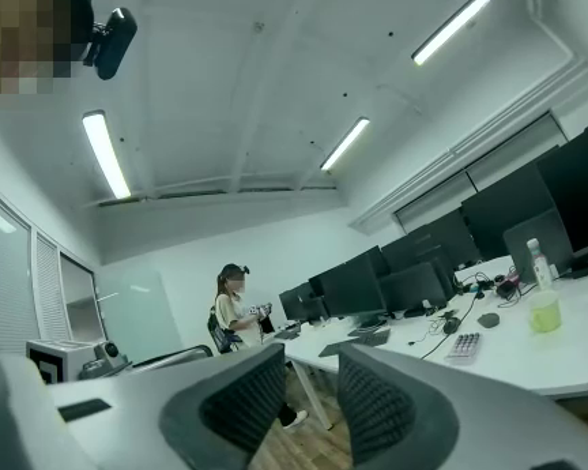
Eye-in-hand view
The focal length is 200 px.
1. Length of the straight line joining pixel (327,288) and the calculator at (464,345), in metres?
0.97 meters
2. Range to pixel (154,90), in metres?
1.79 meters
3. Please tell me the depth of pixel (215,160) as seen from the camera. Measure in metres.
3.17 meters
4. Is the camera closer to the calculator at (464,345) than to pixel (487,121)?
yes
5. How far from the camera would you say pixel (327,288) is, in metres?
1.39 meters
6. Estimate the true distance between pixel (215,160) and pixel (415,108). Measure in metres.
3.43 meters
